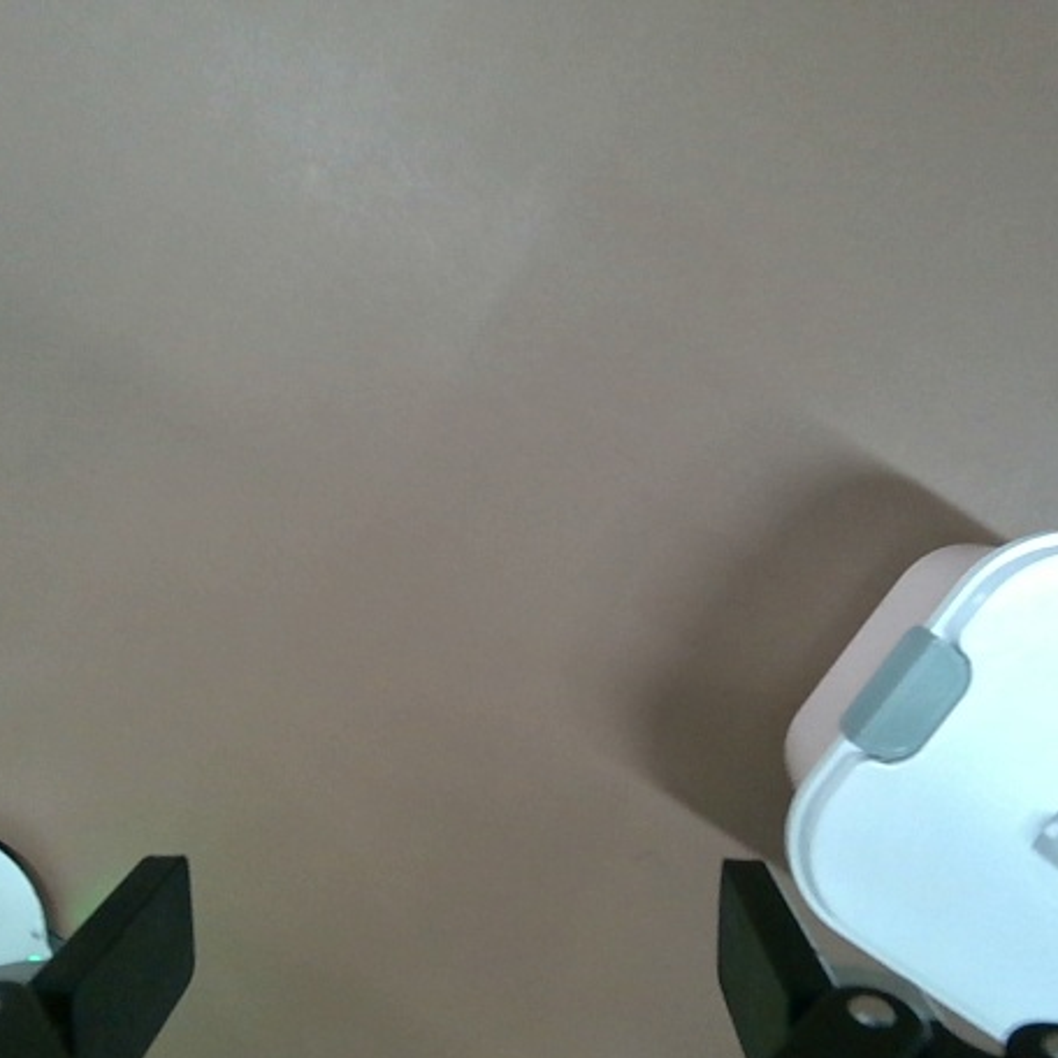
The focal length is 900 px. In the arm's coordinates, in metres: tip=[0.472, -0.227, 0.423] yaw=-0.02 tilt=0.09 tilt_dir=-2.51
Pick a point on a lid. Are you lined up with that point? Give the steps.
Lid: pixel (1017, 824)
Where the gripper would land: (543, 567)
Offset right in the image: about 0.236 m
Offset up in the image: about -0.107 m
Image right, in the arm's axes = (cos(yaw), sin(yaw)) = (cos(-0.02), sin(-0.02)) = (1.000, -0.020)
Image up, in the arm's axes = (-sin(yaw), cos(yaw)) = (0.020, 1.000)
Move = offset right * image right + offset up * image up = 0.236 * (1.000, -0.020) + (-0.107) * (0.020, 1.000) = (0.234, -0.112) m
Target = tip + move = (0.472, -0.227) + (0.234, -0.112) = (0.706, -0.339) m
Distance to move = sqrt(0.234^2 + (-0.112)^2) = 0.259 m
Lined up (within 0.02 m)? 0.259 >= 0.02, so no
